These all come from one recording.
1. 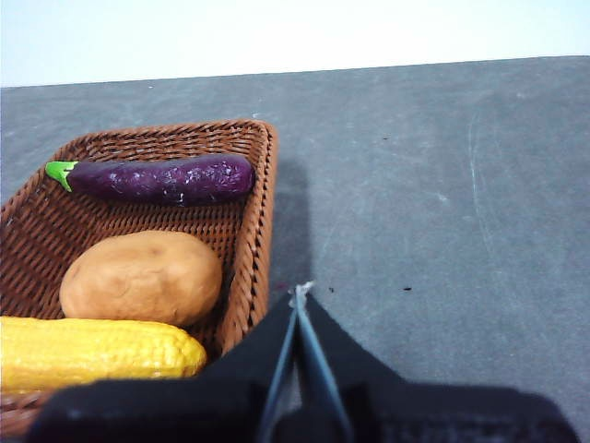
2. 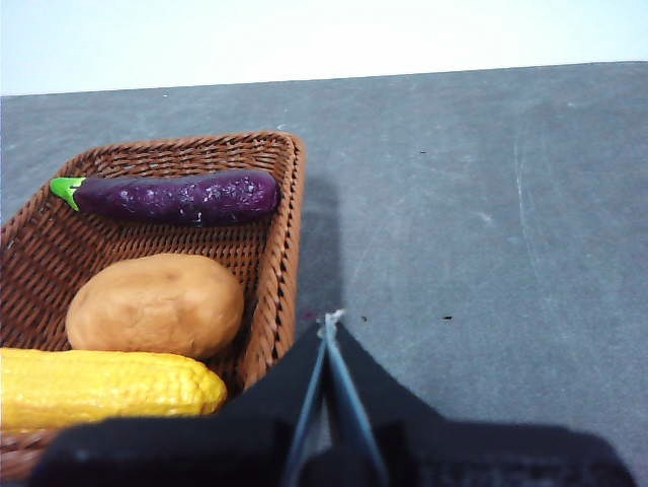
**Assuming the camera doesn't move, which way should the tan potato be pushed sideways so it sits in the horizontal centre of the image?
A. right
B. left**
A.

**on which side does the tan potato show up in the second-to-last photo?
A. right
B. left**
B.

